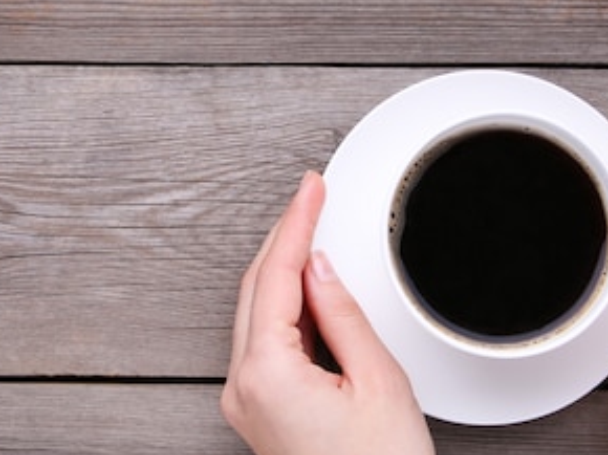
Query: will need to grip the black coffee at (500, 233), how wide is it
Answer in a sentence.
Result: The real-world width of the black coffee at (500, 233) is close to 3.2 in.
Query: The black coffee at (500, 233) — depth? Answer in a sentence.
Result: The z-distance from the camera to the black coffee at (500, 233) is 23.6 in.
